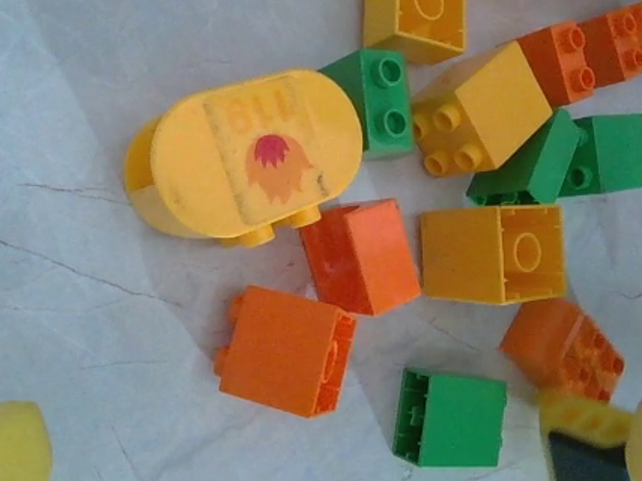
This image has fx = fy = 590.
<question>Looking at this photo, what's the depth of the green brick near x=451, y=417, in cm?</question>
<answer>21.0 cm</answer>
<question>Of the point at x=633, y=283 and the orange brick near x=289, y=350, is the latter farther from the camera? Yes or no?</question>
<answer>no</answer>
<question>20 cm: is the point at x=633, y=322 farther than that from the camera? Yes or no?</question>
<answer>yes</answer>
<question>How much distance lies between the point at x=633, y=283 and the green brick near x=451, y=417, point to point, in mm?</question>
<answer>144 mm</answer>
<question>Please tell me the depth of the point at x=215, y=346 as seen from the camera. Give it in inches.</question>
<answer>7.2 in</answer>
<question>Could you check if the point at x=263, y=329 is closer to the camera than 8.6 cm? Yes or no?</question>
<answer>no</answer>
